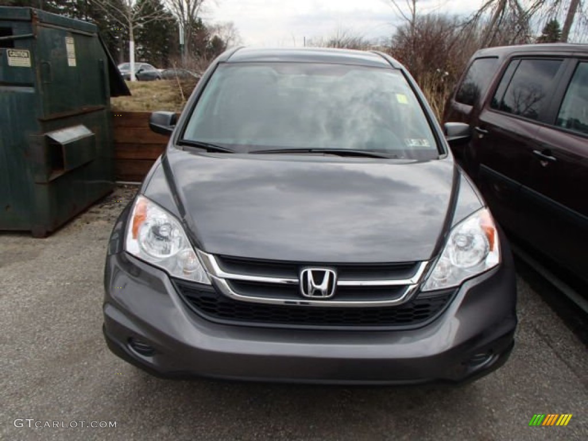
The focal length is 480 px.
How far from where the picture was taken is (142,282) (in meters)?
1.90

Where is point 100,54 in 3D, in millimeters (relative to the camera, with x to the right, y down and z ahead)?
(-2213, -1898, 5438)

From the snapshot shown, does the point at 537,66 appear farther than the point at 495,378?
Yes

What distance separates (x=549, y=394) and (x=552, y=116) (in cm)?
206

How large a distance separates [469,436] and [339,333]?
90 centimetres

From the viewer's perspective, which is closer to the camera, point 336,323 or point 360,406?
point 336,323

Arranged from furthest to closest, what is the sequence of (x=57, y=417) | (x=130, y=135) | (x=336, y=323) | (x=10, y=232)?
(x=130, y=135) → (x=10, y=232) → (x=57, y=417) → (x=336, y=323)

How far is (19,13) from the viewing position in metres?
3.93

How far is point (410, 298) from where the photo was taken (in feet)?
6.06

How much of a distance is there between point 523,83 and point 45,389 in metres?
4.14

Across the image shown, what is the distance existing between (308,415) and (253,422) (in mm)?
260

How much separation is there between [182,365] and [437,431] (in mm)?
1213

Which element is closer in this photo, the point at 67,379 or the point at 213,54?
the point at 67,379

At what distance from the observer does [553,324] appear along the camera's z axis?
323 cm

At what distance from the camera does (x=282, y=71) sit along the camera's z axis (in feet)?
9.93

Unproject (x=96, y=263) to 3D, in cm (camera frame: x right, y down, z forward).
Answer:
(-162, 36, 392)

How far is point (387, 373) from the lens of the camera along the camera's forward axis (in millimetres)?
1777

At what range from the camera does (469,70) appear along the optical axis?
17.1 feet

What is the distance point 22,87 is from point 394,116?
10.6ft

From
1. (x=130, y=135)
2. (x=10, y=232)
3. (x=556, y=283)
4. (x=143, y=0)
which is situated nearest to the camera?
(x=556, y=283)

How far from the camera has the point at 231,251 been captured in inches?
72.3

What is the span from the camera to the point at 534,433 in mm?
2195

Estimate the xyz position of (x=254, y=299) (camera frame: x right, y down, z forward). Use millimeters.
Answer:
(-150, 301, 1815)
